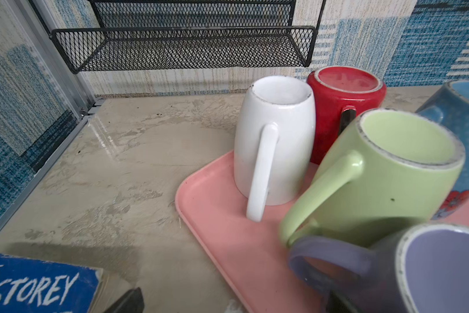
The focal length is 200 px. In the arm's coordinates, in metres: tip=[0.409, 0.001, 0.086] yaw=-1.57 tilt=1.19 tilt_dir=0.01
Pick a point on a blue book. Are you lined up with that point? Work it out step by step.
Blue book: at (33, 301)
Going straight down, the gripper lands at: (235, 310)
Gap right in the image ≈ -0.135 m
Gap up in the image ≈ 0.002 m
Image right, in the arm's axes = (cos(yaw), sin(yaw)) = (cos(-1.57), sin(-1.57)) = (0.001, -1.000)
Image up, in the arm's axes = (-sin(yaw), cos(yaw)) = (1.000, 0.001)
Move = gap right · image right + gap up · image up = -0.135 · (0.001, -1.000) + 0.002 · (1.000, 0.001) = (0.002, 0.135) m
New position = tip + move = (0.409, 0.001) + (0.002, 0.135) = (0.411, 0.136) m
Distance to move = √(0.002² + 0.135²) = 0.135 m
Lined up (within 0.02 m)? 0.135 ≥ 0.02, so no
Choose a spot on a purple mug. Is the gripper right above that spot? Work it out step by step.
Purple mug: at (456, 263)
Going straight down, the gripper lands at: (235, 310)
Gap right in the image ≈ 0.104 m
Gap up in the image ≈ 0.004 m
Image right, in the arm's axes = (cos(yaw), sin(yaw)) = (cos(-1.57), sin(-1.57)) = (0.001, -1.000)
Image up, in the arm's axes = (-sin(yaw), cos(yaw)) = (1.000, 0.001)
Move = gap right · image right + gap up · image up = 0.104 · (0.001, -1.000) + 0.004 · (1.000, 0.001) = (0.004, -0.104) m
New position = tip + move = (0.409, 0.001) + (0.004, -0.104) = (0.413, -0.103) m
Distance to move = √(0.004² + (-0.104)²) = 0.104 m
Lined up (within 0.02 m)? 0.104 ≥ 0.02, so no
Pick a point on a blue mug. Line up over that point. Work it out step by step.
Blue mug: at (465, 103)
Going straight down, the gripper lands at: (235, 310)
Gap right in the image ≈ 0.173 m
Gap up in the image ≈ 0.101 m
Image right, in the arm's axes = (cos(yaw), sin(yaw)) = (cos(-1.57), sin(-1.57)) = (0.001, -1.000)
Image up, in the arm's axes = (-sin(yaw), cos(yaw)) = (1.000, 0.001)
Move = gap right · image right + gap up · image up = 0.173 · (0.001, -1.000) + 0.101 · (1.000, 0.001) = (0.101, -0.173) m
New position = tip + move = (0.409, 0.001) + (0.101, -0.173) = (0.510, -0.172) m
Distance to move = √(0.101² + (-0.173)²) = 0.200 m
Lined up before the move (within 0.02 m)? 0.200 ≥ 0.02, so no
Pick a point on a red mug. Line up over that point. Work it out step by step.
Red mug: at (349, 91)
Going straight down, the gripper lands at: (235, 310)
Gap right in the image ≈ 0.117 m
Gap up in the image ≈ 0.156 m
Image right, in the arm's axes = (cos(yaw), sin(yaw)) = (cos(-1.57), sin(-1.57)) = (0.001, -1.000)
Image up, in the arm's axes = (-sin(yaw), cos(yaw)) = (1.000, 0.001)
Move = gap right · image right + gap up · image up = 0.117 · (0.001, -1.000) + 0.156 · (1.000, 0.001) = (0.156, -0.117) m
New position = tip + move = (0.409, 0.001) + (0.156, -0.117) = (0.565, -0.116) m
Distance to move = √(0.156² + (-0.117)²) = 0.195 m
Lined up before the move (within 0.02 m)? 0.195 ≥ 0.02, so no
